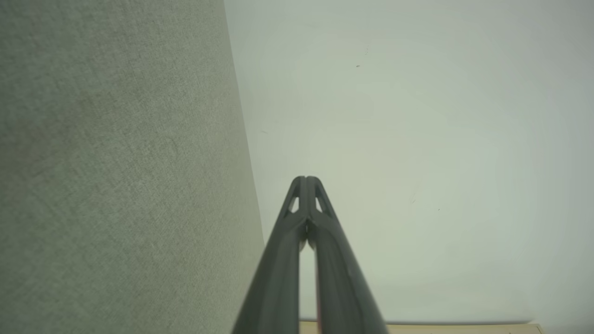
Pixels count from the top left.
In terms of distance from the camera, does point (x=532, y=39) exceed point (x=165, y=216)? Yes.
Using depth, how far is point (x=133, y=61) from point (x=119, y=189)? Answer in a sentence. In the real scene, point (x=133, y=61) and point (x=119, y=189) are separated by 0.087 metres, point to point.
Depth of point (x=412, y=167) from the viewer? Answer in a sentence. In camera coordinates, point (x=412, y=167) has a depth of 0.675 metres.
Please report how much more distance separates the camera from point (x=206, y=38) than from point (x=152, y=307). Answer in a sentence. Taking point (x=152, y=307) as the reference, point (x=206, y=38) is farther away by 0.076 metres.
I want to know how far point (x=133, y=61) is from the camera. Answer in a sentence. The estimated depth of point (x=133, y=61) from the camera is 0.148 metres.
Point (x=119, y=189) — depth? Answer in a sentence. In this image, the depth of point (x=119, y=189) is roughly 0.142 metres.
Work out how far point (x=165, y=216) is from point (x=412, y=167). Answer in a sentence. The 3D distance between point (x=165, y=216) and point (x=412, y=167) comes to 0.669 metres.
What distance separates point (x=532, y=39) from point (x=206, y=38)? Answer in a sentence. The Euclidean distance from point (x=532, y=39) to point (x=206, y=38) measures 0.653 metres.
